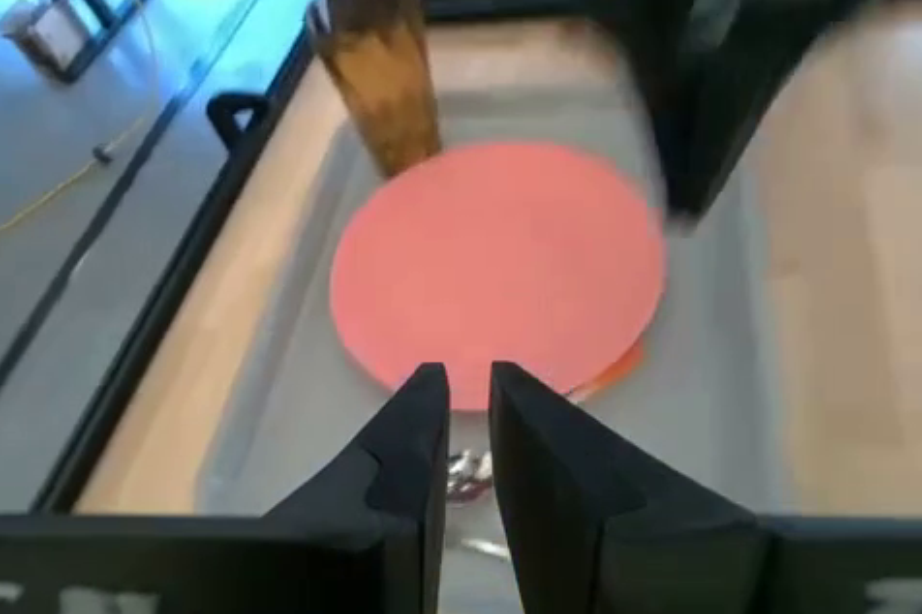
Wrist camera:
How far are the gripper fingertips from the cup at 378,64 in millimetres? Roughly 400 millimetres.
